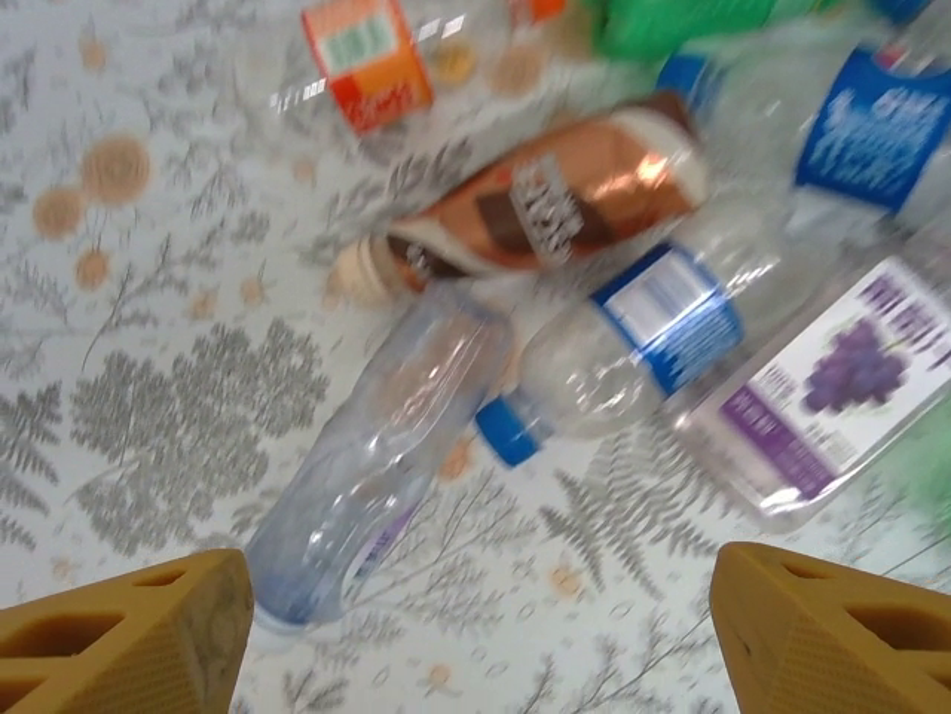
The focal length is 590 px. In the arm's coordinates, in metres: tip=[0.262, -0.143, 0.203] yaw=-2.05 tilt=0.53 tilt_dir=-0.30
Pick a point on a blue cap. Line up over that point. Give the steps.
Blue cap: at (500, 424)
Where the gripper would land: (521, 466)
Offset right in the image ≈ -0.009 m
Offset up in the image ≈ 0.019 m
Image right, in the arm's axes = (cos(yaw), sin(yaw)) = (cos(-2.05), sin(-2.05)) = (-0.461, -0.887)
Image up, in the arm's axes = (-sin(yaw), cos(yaw)) = (0.887, -0.461)
Move = offset right * image right + offset up * image up = -0.009 * (-0.461, -0.887) + 0.019 * (0.887, -0.461) = (0.021, -0.001) m
Goal = tip + move = (0.262, -0.143) + (0.021, -0.001) = (0.283, -0.144) m
Length of the move = sqrt(0.021^2 + (-0.001)^2) = 0.021 m
Lined up already (within 0.02 m)? 0.021 >= 0.02, so no
